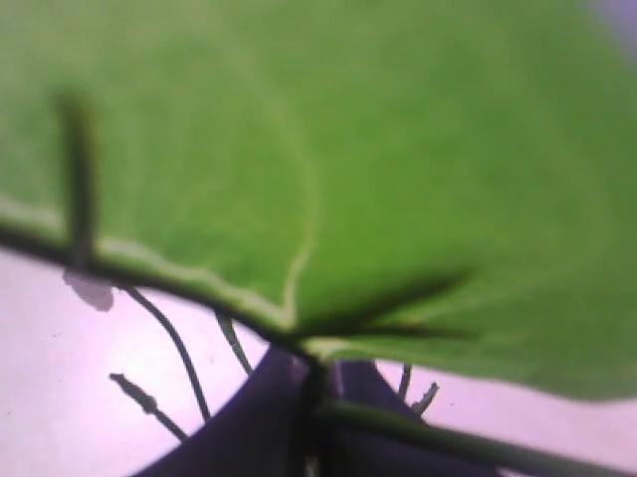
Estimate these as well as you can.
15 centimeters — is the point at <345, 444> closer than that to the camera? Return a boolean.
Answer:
true
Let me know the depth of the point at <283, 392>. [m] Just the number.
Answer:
0.081
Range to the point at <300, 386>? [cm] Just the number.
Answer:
8.4
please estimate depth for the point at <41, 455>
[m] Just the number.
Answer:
0.291
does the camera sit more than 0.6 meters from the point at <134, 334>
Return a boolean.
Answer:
false
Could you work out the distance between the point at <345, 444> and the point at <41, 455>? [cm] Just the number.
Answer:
30.0
